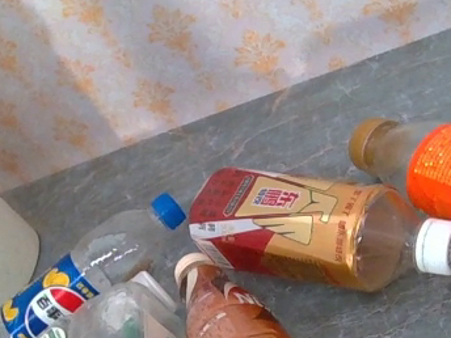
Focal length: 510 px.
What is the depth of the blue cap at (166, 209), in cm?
43.7
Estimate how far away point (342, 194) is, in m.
0.30
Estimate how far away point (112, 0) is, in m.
0.52
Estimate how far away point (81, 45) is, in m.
0.57
